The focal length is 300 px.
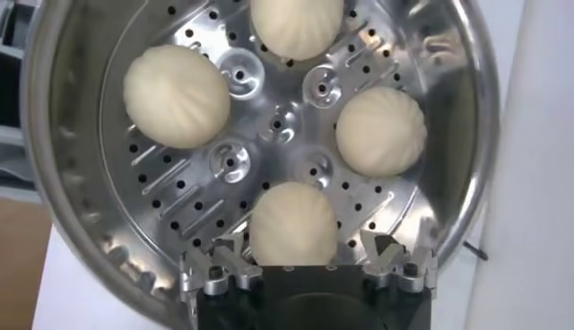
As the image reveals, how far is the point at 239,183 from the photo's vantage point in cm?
25.1

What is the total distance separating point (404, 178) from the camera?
0.257m

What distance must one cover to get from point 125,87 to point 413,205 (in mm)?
246

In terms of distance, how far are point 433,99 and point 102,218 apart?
27.1 centimetres

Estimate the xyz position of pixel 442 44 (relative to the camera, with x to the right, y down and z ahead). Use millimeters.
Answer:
(118, -97, 225)

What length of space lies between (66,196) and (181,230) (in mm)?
94

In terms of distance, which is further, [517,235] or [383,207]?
[517,235]

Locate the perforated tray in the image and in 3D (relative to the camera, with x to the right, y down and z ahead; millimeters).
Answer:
(278, 125), at (-9, -38, 255)

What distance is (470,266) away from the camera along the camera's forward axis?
0.442 meters

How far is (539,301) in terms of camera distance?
0.365 m

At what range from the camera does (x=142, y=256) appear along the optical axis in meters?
0.227

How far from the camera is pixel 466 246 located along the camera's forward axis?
1.441 feet

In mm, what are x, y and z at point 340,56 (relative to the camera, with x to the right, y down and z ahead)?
(44, -97, 252)

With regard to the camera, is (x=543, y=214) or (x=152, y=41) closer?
(x=152, y=41)

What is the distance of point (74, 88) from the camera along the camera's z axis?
203mm

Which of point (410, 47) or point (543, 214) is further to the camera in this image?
point (543, 214)

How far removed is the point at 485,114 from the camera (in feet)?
0.674

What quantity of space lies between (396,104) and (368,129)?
0.029m
